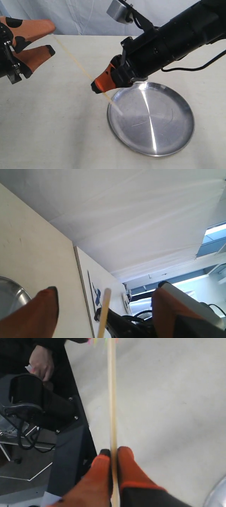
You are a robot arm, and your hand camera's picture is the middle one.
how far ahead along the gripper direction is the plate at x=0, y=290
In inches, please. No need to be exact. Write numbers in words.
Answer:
ten inches
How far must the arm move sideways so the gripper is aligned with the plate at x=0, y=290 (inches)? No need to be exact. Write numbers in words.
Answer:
left by nine inches
